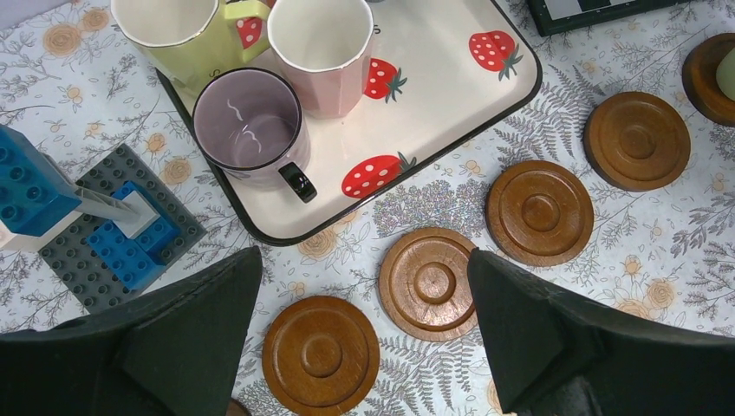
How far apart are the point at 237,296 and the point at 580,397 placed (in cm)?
9.8

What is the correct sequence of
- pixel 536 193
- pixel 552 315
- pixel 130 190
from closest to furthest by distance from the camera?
pixel 552 315 < pixel 130 190 < pixel 536 193

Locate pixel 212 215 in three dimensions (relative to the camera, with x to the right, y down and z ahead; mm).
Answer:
(-158, 3, 375)

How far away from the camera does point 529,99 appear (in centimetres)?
39.1

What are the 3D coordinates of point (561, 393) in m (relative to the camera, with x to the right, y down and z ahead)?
(0.042, 0.040, 0.081)

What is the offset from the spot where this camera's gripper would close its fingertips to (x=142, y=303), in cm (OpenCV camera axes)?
(-5.1, 0.3, -6.3)

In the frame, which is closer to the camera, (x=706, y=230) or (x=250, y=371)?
(x=250, y=371)

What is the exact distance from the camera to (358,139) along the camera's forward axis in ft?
1.284

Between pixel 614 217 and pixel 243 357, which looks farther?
pixel 614 217

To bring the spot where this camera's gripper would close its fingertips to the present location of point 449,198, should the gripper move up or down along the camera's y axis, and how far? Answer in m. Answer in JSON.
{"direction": "up", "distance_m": 0.032}

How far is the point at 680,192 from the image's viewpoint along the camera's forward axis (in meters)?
0.396

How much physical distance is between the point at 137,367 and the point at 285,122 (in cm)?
33.7

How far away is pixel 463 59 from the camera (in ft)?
1.348

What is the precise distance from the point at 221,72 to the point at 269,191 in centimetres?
11.8

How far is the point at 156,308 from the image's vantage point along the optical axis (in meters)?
0.083

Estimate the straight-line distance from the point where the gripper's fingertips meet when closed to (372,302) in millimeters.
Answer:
227

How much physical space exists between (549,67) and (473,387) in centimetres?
35.3

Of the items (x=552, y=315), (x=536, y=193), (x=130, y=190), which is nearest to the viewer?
(x=552, y=315)

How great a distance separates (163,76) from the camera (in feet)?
1.269

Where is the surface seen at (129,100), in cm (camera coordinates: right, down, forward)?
(-25.6, -11.9, 39.4)

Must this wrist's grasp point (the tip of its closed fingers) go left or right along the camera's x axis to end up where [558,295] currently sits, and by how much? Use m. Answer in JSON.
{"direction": "right", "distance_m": 0.051}

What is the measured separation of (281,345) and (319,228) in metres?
0.115

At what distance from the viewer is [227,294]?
0.370 ft

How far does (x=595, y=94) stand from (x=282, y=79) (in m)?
0.342

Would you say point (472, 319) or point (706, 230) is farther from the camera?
point (706, 230)

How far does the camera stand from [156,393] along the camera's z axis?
0.074 metres

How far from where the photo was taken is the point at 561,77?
1.361ft
